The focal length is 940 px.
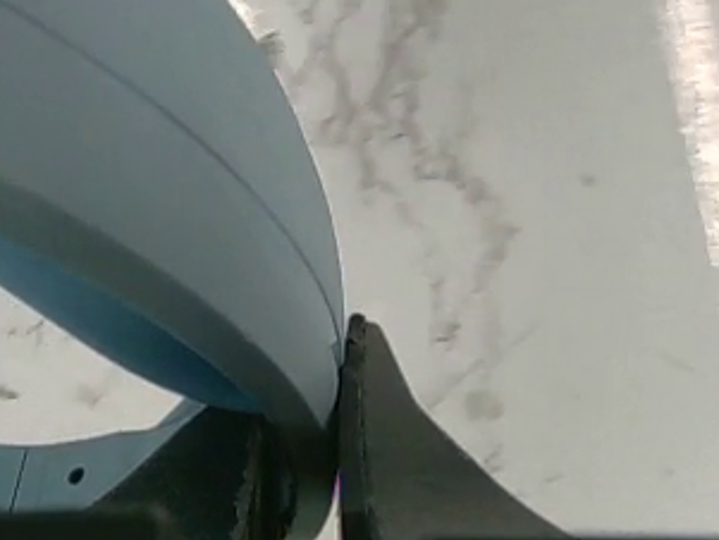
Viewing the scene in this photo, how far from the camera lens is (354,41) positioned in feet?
0.870

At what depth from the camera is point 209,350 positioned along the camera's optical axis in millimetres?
93

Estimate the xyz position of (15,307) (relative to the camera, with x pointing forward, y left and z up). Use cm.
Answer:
(31.1, 11.5, -1.2)

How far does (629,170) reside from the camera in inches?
10.89

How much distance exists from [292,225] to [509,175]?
0.593 ft

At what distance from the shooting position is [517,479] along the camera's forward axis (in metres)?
0.327

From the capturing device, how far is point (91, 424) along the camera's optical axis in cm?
32.9

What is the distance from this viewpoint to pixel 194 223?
0.088 meters

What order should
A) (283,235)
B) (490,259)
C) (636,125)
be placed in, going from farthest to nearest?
1. (490,259)
2. (636,125)
3. (283,235)

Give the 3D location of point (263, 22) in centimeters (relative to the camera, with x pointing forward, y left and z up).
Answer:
(26.4, 2.7, 7.1)

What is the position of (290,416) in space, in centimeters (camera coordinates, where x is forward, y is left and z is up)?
(10.1, 0.8, -1.6)

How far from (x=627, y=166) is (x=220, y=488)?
0.219 m

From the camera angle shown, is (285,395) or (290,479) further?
(285,395)

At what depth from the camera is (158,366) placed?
0.360 ft

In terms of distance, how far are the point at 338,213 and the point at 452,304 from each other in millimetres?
47

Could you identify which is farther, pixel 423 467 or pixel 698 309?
pixel 698 309

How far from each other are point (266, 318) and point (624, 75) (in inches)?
7.71

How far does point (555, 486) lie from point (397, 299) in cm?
8.9

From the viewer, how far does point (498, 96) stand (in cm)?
26.9

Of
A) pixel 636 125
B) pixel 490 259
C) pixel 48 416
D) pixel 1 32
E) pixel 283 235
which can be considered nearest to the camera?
pixel 1 32

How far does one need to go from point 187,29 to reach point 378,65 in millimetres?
177

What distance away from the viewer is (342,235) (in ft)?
0.955

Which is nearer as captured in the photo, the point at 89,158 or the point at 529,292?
the point at 89,158
